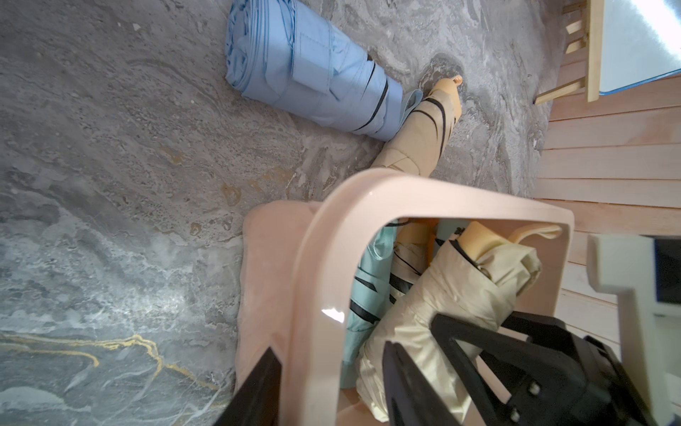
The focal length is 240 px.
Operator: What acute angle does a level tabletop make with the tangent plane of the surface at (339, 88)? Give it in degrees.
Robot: 24
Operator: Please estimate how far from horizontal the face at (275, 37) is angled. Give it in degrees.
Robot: 13
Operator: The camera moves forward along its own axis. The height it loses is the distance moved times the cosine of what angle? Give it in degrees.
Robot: 38
